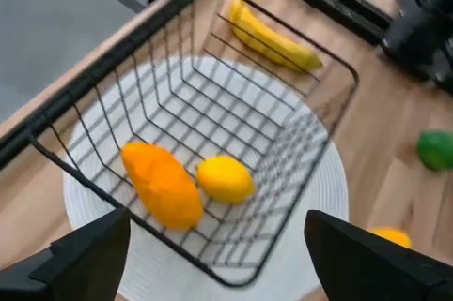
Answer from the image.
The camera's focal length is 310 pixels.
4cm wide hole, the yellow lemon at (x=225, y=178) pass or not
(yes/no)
No.
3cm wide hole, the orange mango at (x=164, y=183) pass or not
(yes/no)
No.
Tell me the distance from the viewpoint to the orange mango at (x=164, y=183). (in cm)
31.8
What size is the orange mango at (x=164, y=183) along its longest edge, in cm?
11.6
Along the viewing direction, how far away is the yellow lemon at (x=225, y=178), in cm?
34.0
